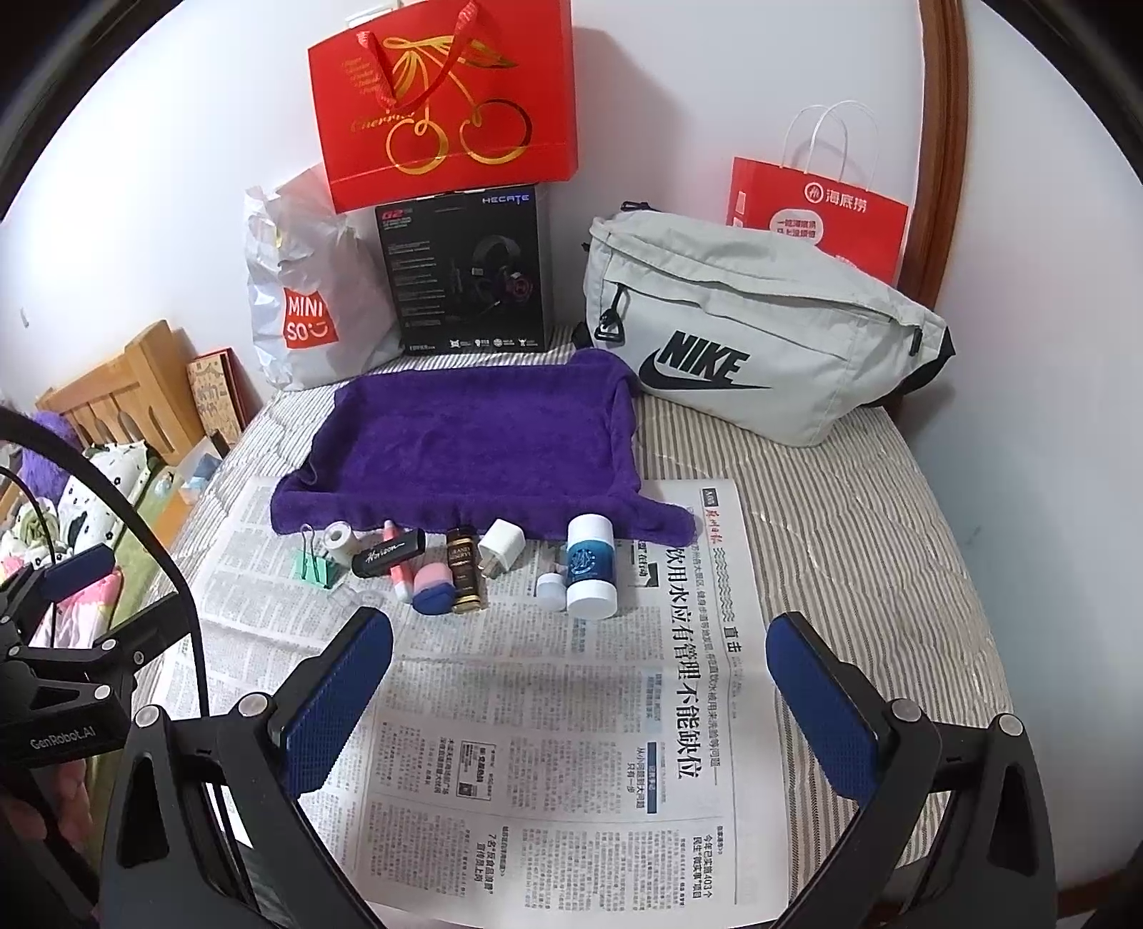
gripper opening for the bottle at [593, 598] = 34 mm.
